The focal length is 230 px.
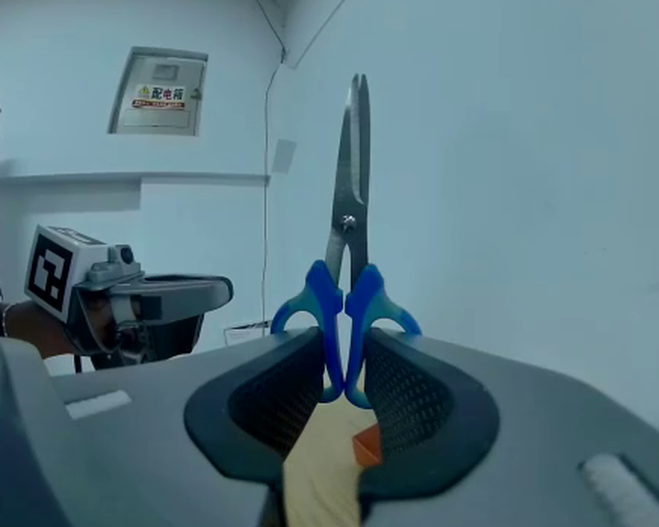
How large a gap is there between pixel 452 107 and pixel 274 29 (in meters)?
1.68

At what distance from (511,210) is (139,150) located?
1.48m

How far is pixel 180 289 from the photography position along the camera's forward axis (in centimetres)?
18.4

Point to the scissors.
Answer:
(349, 277)

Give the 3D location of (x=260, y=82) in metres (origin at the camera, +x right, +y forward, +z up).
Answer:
(-0.459, 1.127, 1.119)

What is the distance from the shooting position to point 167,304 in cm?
18.0

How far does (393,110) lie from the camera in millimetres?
536

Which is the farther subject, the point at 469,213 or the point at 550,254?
the point at 469,213

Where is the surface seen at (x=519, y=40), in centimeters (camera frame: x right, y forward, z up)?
(37.0, 21.9, 41.4)

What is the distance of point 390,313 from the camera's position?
111 millimetres

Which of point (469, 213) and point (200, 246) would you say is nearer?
point (469, 213)

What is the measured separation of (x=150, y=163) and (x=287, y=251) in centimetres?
85.8

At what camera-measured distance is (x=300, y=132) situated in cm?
105.0

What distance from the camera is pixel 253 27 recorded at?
3.408 ft

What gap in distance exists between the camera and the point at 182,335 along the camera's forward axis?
0.737ft

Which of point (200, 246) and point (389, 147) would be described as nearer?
point (389, 147)

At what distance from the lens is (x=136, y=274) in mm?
207

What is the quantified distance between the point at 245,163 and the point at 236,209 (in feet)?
0.85
